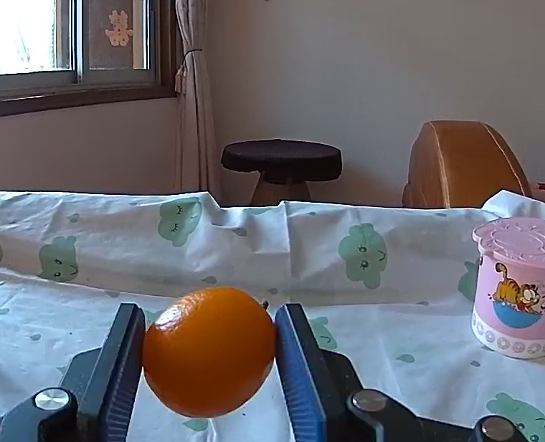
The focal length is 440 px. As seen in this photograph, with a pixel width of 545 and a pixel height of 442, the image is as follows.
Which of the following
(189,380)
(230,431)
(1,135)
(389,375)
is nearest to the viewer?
(189,380)

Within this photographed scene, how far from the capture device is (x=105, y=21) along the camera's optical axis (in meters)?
1.900

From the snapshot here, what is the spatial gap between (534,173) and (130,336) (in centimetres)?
258.2

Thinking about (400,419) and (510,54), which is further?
(510,54)

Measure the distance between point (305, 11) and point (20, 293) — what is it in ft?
7.803

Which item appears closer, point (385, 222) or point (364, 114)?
point (385, 222)

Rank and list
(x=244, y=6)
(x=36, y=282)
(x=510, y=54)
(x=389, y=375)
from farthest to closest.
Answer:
(x=244, y=6)
(x=510, y=54)
(x=36, y=282)
(x=389, y=375)

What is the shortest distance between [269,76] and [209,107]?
40.9 cm

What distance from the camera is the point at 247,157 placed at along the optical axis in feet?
6.767

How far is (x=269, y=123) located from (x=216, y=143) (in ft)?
1.087

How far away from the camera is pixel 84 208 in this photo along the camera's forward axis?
0.423 meters

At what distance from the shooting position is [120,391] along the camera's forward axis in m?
0.083

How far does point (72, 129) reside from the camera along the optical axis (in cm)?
165.1

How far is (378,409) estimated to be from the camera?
0.248 ft

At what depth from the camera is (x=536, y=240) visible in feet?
0.996

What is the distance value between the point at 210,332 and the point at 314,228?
309mm

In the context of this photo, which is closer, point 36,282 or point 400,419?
point 400,419

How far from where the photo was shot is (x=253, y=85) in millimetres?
2516

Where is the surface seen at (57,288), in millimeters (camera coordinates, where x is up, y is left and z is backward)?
(-64, 195, -366)

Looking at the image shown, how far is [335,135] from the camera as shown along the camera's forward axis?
8.091 feet

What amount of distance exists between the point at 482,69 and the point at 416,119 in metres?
0.483

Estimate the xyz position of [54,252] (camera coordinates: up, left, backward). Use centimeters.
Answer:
(-3.2, 20.9, -38.7)

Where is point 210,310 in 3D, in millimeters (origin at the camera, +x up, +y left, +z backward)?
(-24, 16, -114)
